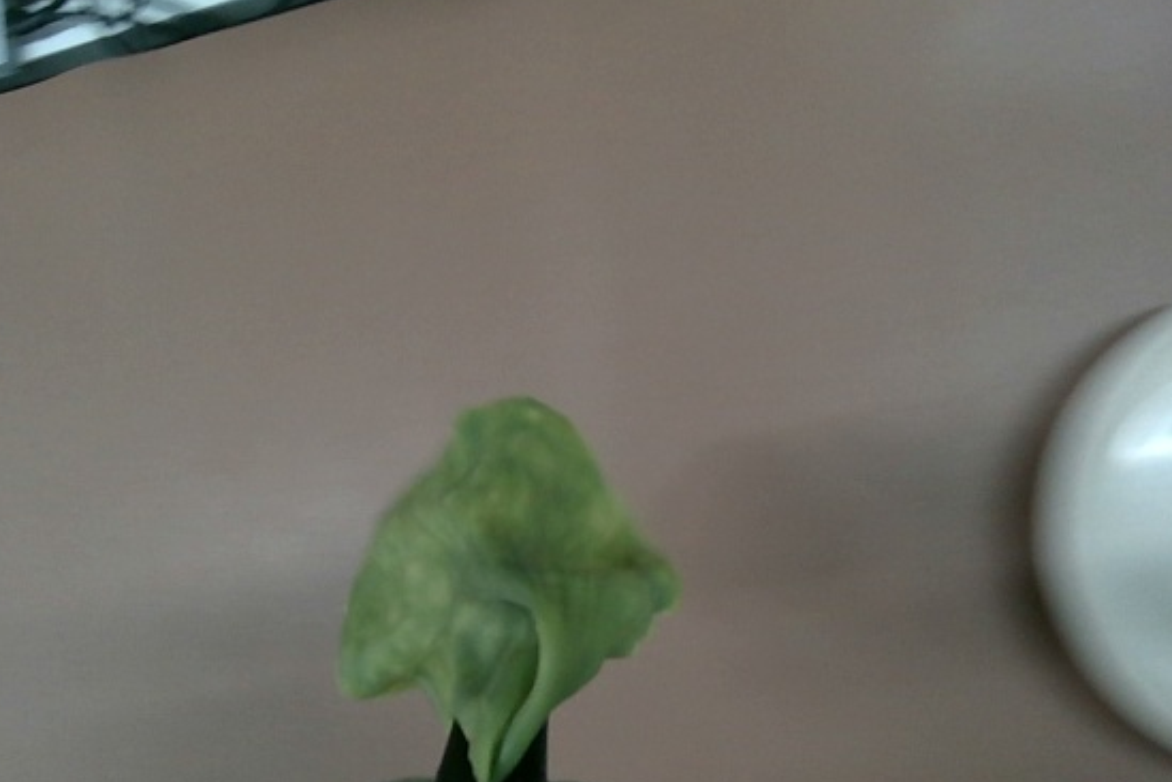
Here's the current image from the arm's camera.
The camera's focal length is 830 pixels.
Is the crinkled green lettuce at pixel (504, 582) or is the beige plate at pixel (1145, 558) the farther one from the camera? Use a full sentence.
Comparing the beige plate at pixel (1145, 558) and the crinkled green lettuce at pixel (504, 582), the more distant object is the beige plate.
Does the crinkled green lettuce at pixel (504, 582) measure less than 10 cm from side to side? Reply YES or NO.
YES
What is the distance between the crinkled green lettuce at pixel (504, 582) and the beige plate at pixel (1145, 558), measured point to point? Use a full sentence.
The real-world distance between the crinkled green lettuce at pixel (504, 582) and the beige plate at pixel (1145, 558) is approximately 28.9 cm.
